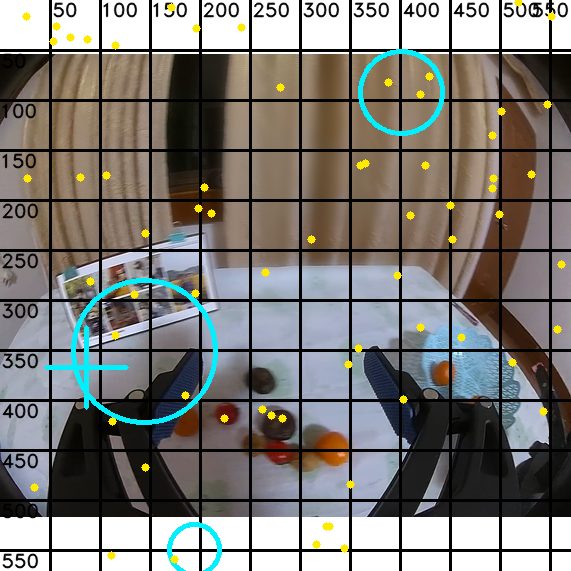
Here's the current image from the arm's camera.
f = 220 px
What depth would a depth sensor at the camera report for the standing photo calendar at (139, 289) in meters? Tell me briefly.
Around 0.311 m.

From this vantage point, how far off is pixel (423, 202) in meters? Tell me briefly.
Maybe 0.666 m.

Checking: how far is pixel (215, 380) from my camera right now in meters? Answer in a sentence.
Pixel (215, 380) sits about 0.271 m away.

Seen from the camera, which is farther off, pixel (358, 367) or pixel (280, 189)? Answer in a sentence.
Pixel (280, 189) is farther.

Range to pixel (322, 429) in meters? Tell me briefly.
Roughly 0.219 m.

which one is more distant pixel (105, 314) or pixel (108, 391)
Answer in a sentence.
That's pixel (105, 314).

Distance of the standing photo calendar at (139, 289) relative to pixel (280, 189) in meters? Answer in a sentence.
They're about 0.454 m apart.

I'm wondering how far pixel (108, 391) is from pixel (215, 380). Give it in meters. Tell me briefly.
About 0.173 m, straight-line.

